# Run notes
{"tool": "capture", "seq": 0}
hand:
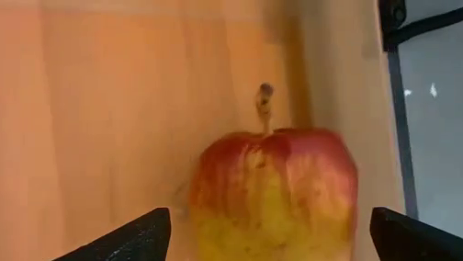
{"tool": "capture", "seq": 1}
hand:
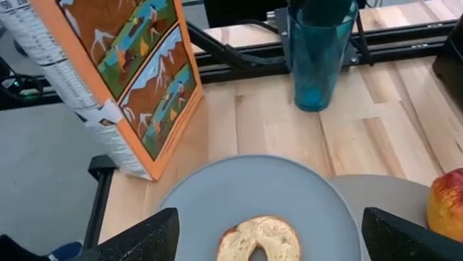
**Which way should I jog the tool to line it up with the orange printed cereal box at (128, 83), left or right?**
left

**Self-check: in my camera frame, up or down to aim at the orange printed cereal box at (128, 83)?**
up

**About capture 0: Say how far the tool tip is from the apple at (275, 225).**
0.2 inches

